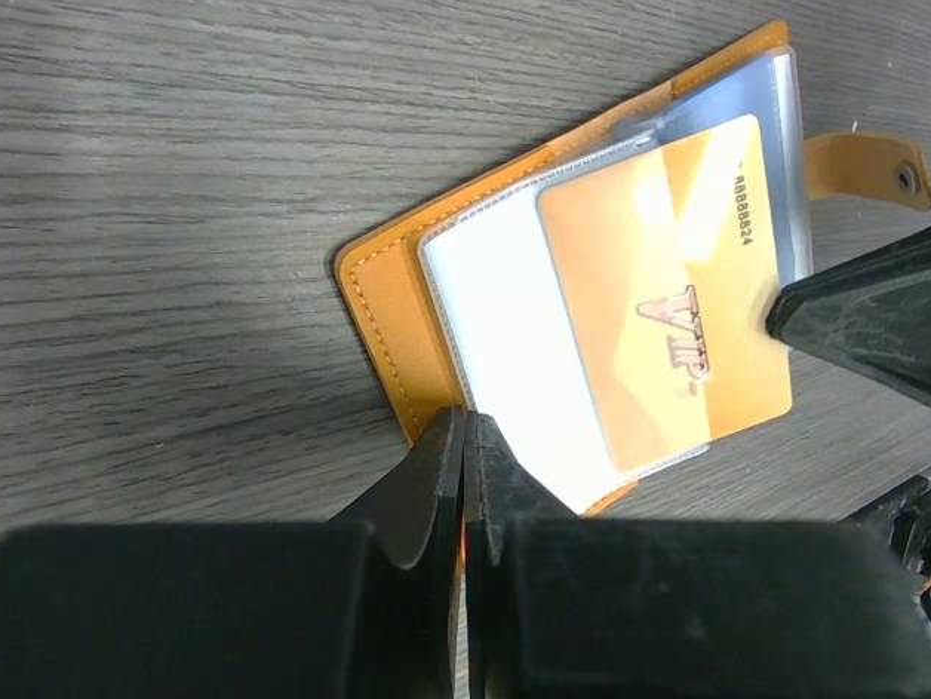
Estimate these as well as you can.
Before the grasp: does the gold credit card at [657, 224] fit within a 80 millimetres grip aperture? Reply YES or NO. -> YES.
If I'm looking through this camera, how far away is the gold credit card at [657, 224] in mm? Roughly is fine. Tell me briefly. -> It's 151 millimetres away.
